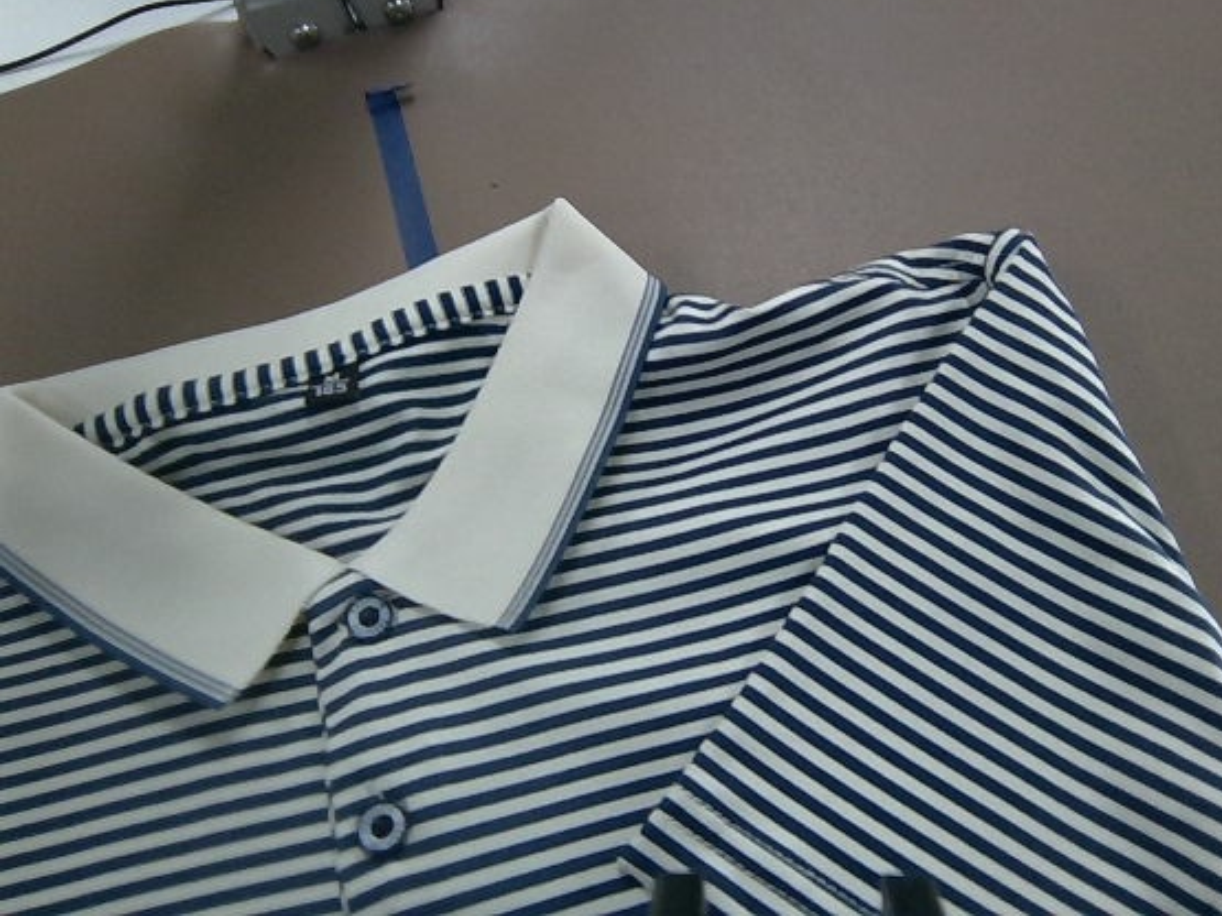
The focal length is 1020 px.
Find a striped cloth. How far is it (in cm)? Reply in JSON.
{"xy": [868, 624], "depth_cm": 24.3}
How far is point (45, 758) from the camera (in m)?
0.243
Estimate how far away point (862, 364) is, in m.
0.279
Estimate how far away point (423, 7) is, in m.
0.358
